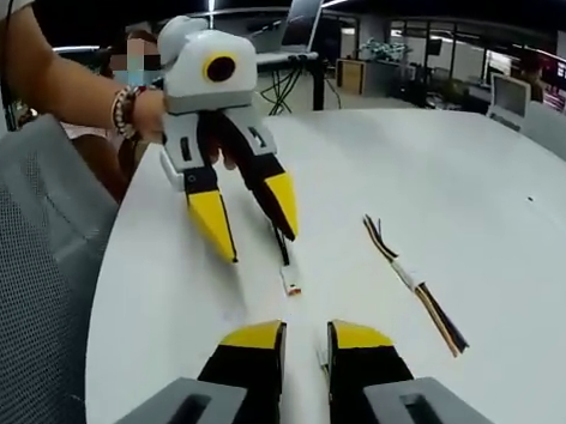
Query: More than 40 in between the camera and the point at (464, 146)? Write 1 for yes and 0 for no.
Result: 0
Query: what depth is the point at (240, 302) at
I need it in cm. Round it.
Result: approx. 18 cm
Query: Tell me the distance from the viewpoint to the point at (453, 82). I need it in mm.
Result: approx. 3314 mm
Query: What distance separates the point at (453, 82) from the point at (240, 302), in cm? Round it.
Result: approx. 499 cm
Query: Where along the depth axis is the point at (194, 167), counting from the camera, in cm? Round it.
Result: approx. 17 cm
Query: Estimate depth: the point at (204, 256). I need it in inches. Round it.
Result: approx. 9 in
